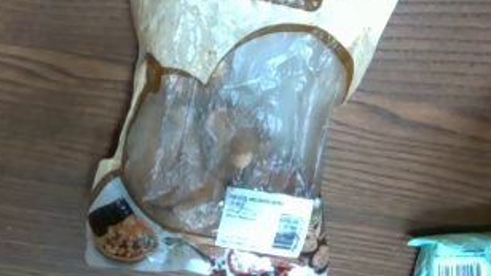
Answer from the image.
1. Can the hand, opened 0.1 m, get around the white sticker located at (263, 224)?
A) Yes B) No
A)
